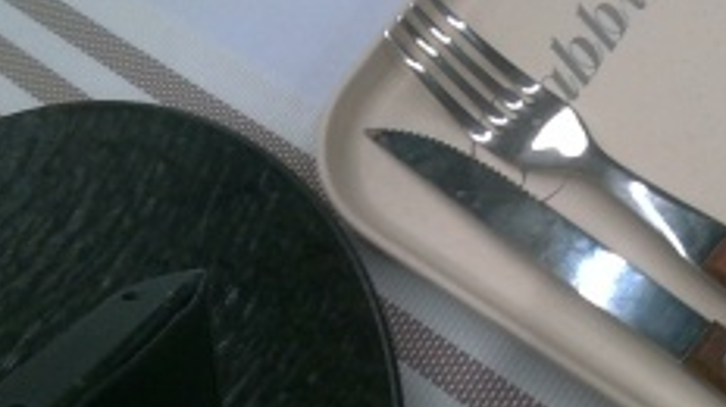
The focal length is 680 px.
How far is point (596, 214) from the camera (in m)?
0.18
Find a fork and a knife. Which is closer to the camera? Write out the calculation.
Fork: at (514, 117), depth ≈ 19.4 cm
Knife: at (718, 358), depth ≈ 15.6 cm
Comparison: 15.6 < 19.4
Answer: knife
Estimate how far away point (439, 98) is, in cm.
20.0
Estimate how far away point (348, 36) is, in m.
0.22
